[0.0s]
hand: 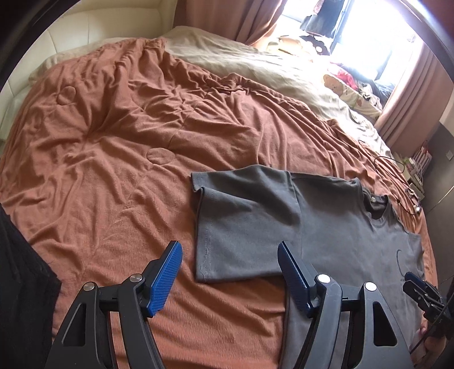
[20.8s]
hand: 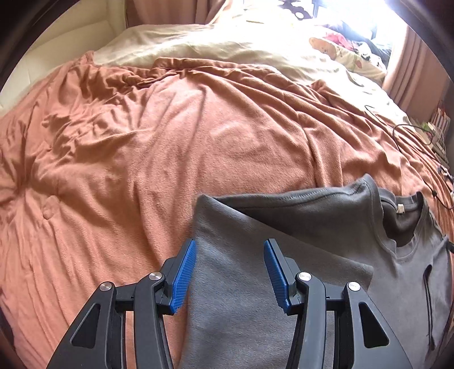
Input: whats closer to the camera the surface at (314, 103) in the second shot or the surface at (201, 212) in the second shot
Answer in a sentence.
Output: Of the surface at (201, 212) in the second shot and the surface at (314, 103) in the second shot, the one nearer the lens is the surface at (201, 212) in the second shot.
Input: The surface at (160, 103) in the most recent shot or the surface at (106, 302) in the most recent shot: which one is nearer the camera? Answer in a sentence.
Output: Between the surface at (160, 103) in the most recent shot and the surface at (106, 302) in the most recent shot, the one more in the foreground is the surface at (106, 302) in the most recent shot.
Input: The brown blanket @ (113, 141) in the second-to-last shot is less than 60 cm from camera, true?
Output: Yes
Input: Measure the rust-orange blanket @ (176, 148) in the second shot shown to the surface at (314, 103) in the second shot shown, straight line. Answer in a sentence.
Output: Going straight from the rust-orange blanket @ (176, 148) in the second shot shown to the surface at (314, 103) in the second shot shown covers 28.4 cm.
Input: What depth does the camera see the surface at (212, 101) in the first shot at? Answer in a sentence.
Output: The estimated depth of the surface at (212, 101) in the first shot from the camera is 44.4 cm.
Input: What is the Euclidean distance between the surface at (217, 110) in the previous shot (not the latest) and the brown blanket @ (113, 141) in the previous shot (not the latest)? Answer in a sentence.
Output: The actual distance between the surface at (217, 110) in the previous shot (not the latest) and the brown blanket @ (113, 141) in the previous shot (not the latest) is close to 26.4 cm.
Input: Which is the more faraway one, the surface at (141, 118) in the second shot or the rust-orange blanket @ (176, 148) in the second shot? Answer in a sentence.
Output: Given the surface at (141, 118) in the second shot and the rust-orange blanket @ (176, 148) in the second shot, the farther one from the lens is the surface at (141, 118) in the second shot.
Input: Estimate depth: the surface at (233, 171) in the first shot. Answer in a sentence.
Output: The photo places the surface at (233, 171) in the first shot at a depth of 31.1 cm.
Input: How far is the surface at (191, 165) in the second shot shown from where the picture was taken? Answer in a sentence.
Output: The z-distance from the camera to the surface at (191, 165) in the second shot shown is 19.4 cm.
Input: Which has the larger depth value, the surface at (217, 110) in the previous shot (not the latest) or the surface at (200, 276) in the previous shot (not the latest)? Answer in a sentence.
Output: When the surface at (217, 110) in the previous shot (not the latest) and the surface at (200, 276) in the previous shot (not the latest) are compared by camera distance, the farther is the surface at (217, 110) in the previous shot (not the latest).
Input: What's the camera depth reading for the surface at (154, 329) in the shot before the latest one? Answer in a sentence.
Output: The depth of the surface at (154, 329) in the shot before the latest one is 14.3 cm.
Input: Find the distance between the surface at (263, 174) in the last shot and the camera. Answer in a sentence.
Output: From where the picture was taken, the surface at (263, 174) in the last shot is about 19.5 cm away.
